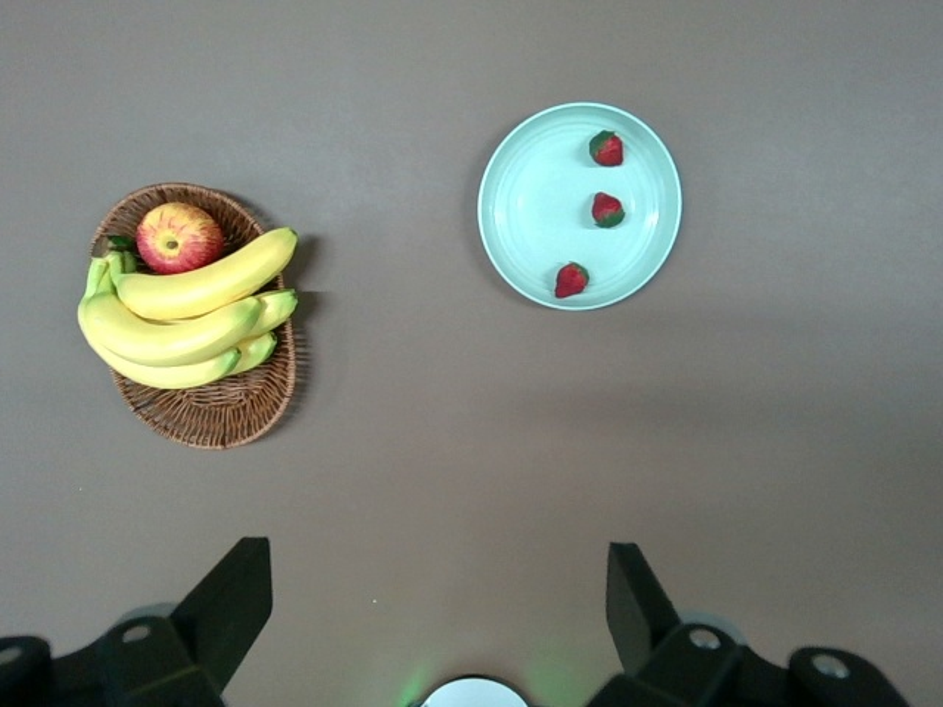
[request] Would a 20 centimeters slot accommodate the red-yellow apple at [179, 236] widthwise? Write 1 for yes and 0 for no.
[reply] 1
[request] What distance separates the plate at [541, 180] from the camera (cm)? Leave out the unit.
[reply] 57.3
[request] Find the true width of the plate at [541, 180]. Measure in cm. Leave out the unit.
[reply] 19.9
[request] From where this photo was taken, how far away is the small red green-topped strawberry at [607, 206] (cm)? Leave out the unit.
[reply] 55.2
